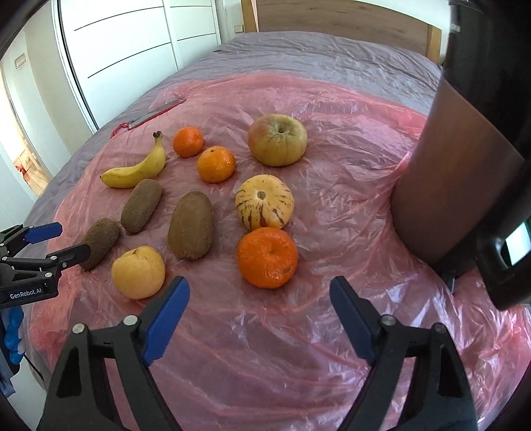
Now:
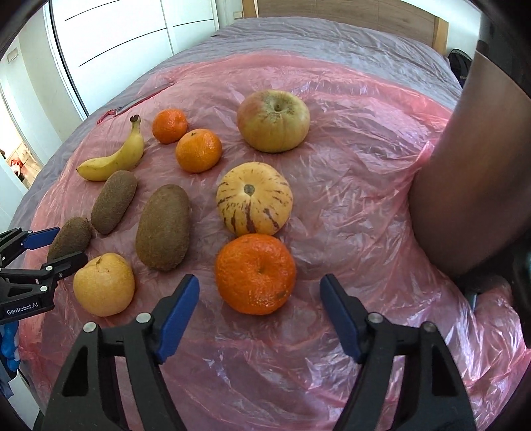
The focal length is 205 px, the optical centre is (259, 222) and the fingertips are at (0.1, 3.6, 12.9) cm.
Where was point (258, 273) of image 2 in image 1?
[270, 253]
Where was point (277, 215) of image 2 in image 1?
[283, 213]
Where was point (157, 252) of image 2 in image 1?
[189, 243]
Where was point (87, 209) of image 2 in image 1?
[113, 211]
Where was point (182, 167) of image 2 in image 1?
[202, 178]
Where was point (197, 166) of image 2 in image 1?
[216, 177]
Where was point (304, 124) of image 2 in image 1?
[302, 143]
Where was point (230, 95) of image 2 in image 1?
[239, 116]
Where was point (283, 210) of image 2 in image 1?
[287, 210]
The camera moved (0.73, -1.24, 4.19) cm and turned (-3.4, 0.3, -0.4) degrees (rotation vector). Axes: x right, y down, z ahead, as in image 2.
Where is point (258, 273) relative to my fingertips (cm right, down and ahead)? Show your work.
Match in image 1: (270, 253)
Lens distortion: small
Without the rotation = (270, 253) rotated by (3.4, -0.3, 0.4) degrees = (269, 241)
Shift in y = 241 - 273 = -32 px
Pixels from centre = 241 - 222 = 19 px
Depth = (focal length * move down - pixels from centre * move ahead) / shift = (205 * (-1.24) - 19 * 4.19) / (-32) = (-254.2 - 79.61) / (-32) = -333.81 / (-32) = 10.4 cm
Right of the camera = (x - centre x) * depth / focal length = (258 - 259) * 10.4 / 205 = -0.1 cm
Down from the camera = (y - centre y) * depth / focal length = (273 - 222) * 10.4 / 205 = 2.6 cm
Offset = (right, down, depth) - fingertips = (-0.1, 2.6, 10.4) - (0.1, 3.6, 12.9) = (-0.2, -1.0, -2.5) cm
Between the fingers? maybe
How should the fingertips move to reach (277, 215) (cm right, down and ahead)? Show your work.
Match in image 1: (283, 213)
Lens distortion: small
Without the rotation = (283, 213) rotated by (3.4, -0.3, 0.4) degrees = (282, 201)
Shift in y = 201 - 215 = -14 px
Pixels from centre = 201 - 222 = -21 px
Depth = (focal length * move down - pixels from centre * move ahead) / shift = (205 * (-1.24) - (-21) * 4.19) / (-14) = (-254.2 - (-87.99)) / (-14) = -166.21 / (-14) = 11.9 cm
Right of the camera = (x - centre x) * depth / focal length = (277 - 259) * 11.9 / 205 = 1.0 cm
Down from the camera = (y - centre y) * depth / focal length = (215 - 222) * 11.9 / 205 = -0.4 cm
Offset = (right, down, depth) - fingertips = (1.0, -0.4, 11.9) - (0.1, 3.6, 12.9) = (0.9, -4.0, -1.0) cm
Between the fingers? no
